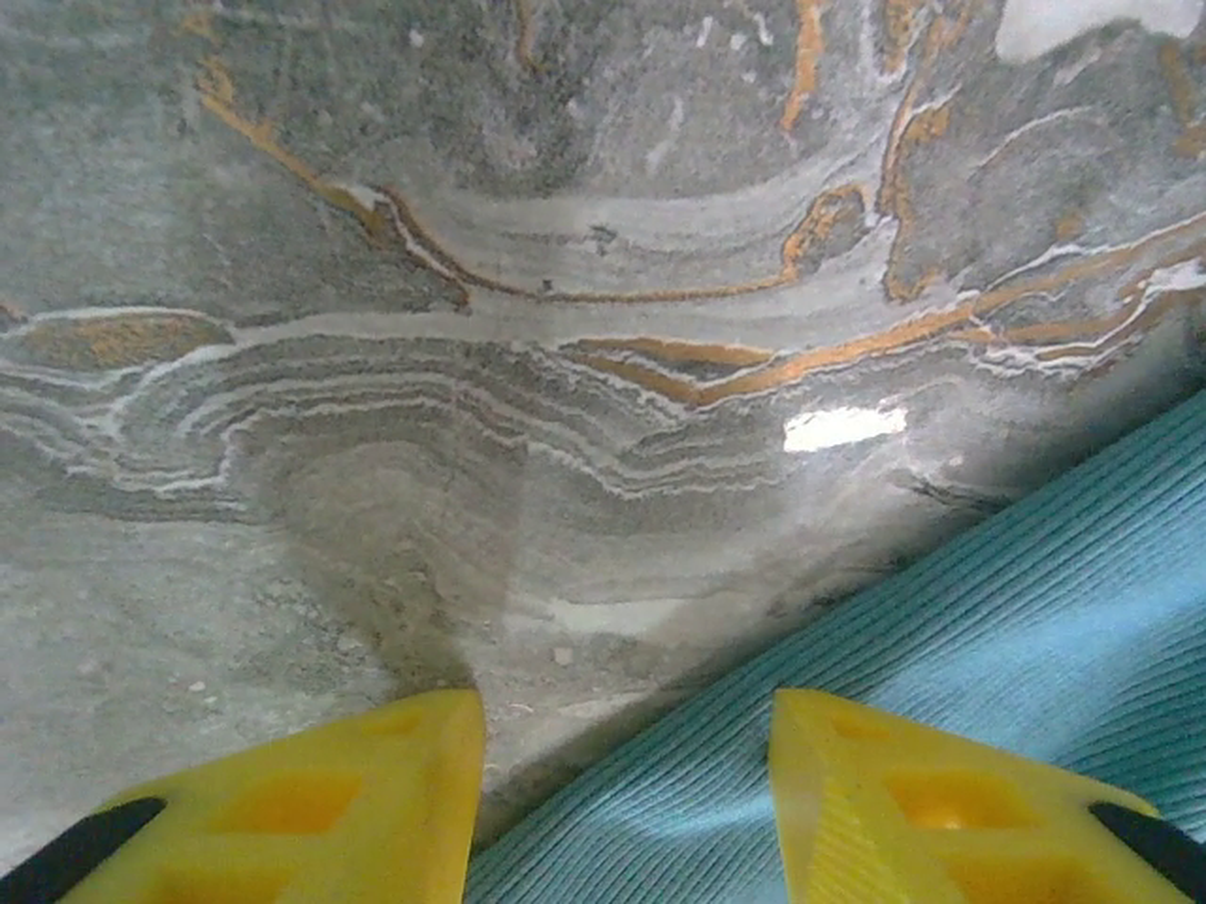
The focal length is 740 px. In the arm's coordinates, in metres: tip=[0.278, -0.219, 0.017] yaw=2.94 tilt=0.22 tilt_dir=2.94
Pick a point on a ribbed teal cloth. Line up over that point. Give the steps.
Ribbed teal cloth: pixel (1044, 639)
Where the gripper would land: (616, 708)
Error right in the picture ≈ 0.057 m
Error up in the picture ≈ 0.007 m
Picture right, in the arm's axes = (cos(yaw), sin(yaw)) = (cos(2.94), sin(2.94)) = (-0.980, 0.200)
Picture up, in the arm's axes = (-sin(yaw), cos(yaw)) = (-0.200, -0.980)
Move = error right × picture right + error up × picture up = 0.057 × (-0.980, 0.200) + 0.007 × (-0.200, -0.980) = (-0.057, 0.005) m
Goal = tip + move = (0.278, -0.219) + (-0.057, 0.005) = (0.221, -0.214) m
Length of the move = √((-0.057)² + 0.005²) = 0.057 m
Lined up already (within 0.02 m)? 0.057 ≥ 0.02, so no
